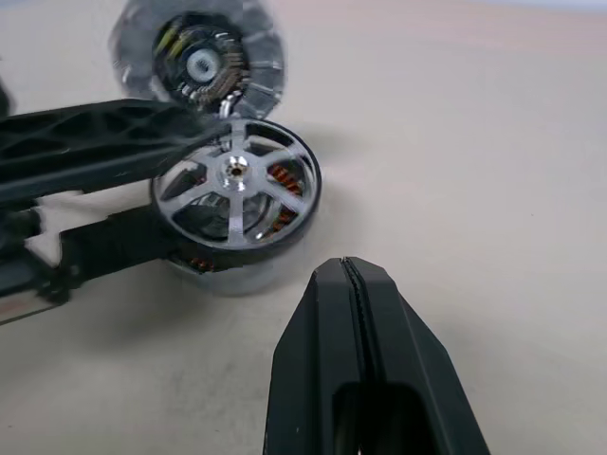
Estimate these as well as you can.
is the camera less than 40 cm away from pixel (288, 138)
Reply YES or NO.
YES
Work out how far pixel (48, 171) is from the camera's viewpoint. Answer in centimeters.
Roughly 10.1 cm
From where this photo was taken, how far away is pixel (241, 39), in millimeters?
Roughly 168 mm
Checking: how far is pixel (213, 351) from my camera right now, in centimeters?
Roughly 17.7 cm
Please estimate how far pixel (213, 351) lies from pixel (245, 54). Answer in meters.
Roughly 0.140 m
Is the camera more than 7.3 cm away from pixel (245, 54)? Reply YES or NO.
YES
